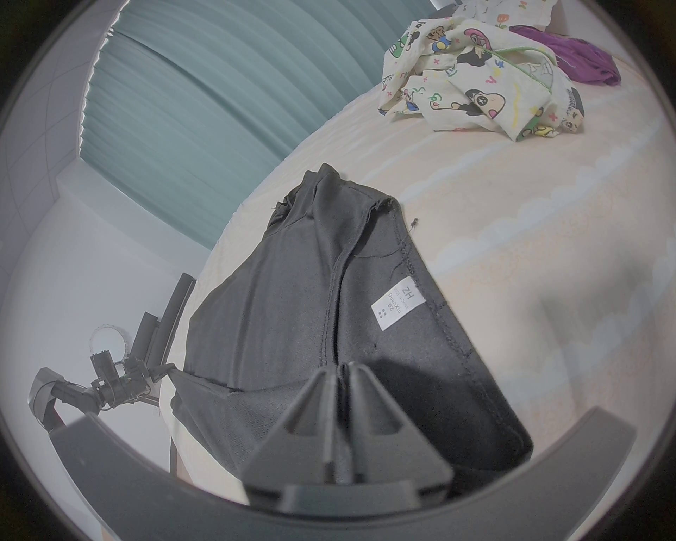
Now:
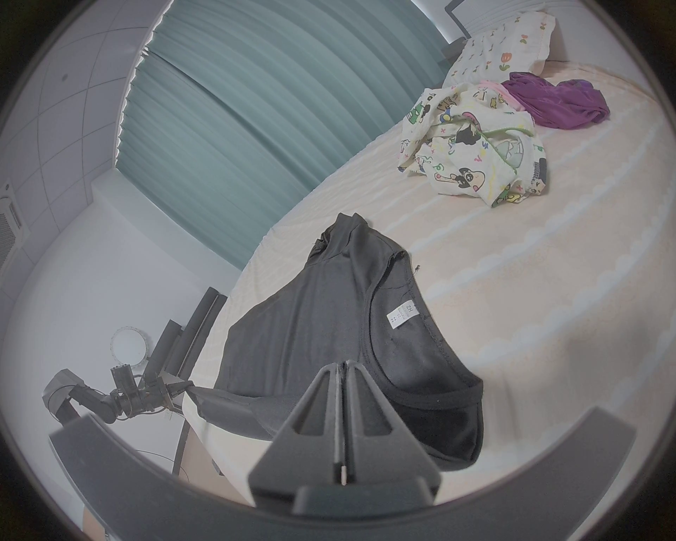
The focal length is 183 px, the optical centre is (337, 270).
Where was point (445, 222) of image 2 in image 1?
[452, 159]
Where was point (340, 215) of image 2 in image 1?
[307, 172]
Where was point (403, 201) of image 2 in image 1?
[386, 145]
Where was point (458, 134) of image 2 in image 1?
[460, 57]
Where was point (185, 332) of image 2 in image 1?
[162, 323]
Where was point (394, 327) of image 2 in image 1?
[384, 326]
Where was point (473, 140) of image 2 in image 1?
[481, 61]
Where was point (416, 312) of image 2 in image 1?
[421, 298]
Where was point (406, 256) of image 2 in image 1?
[396, 206]
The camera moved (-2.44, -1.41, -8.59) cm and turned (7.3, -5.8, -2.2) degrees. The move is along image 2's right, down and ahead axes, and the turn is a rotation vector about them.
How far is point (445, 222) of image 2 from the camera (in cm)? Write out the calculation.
Same point in image 1: (452, 159)
Lens distortion: too large to triangulate
Depth ≈ 21.8 cm
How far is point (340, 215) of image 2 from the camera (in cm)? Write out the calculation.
Same point in image 1: (307, 172)
Lens distortion: too large to triangulate
Depth ≈ 45.8 cm
